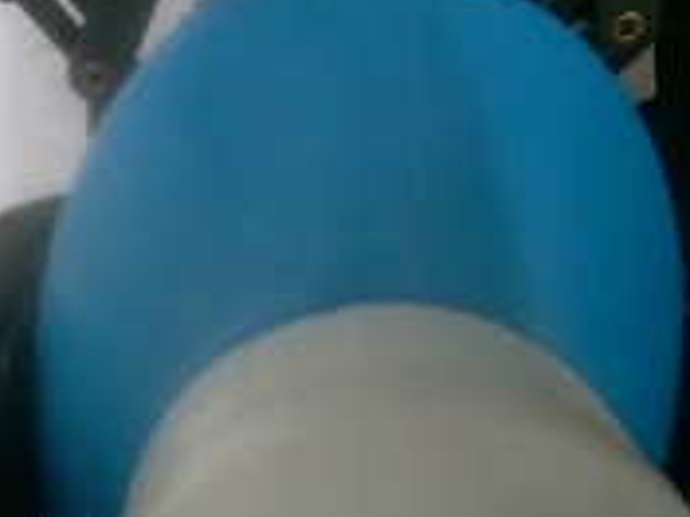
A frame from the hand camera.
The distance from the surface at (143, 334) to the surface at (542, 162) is four centimetres.
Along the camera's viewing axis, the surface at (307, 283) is seven centimetres out.
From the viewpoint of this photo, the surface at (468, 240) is eight centimetres away.
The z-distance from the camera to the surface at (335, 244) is seven centimetres.
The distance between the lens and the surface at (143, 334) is seven centimetres.
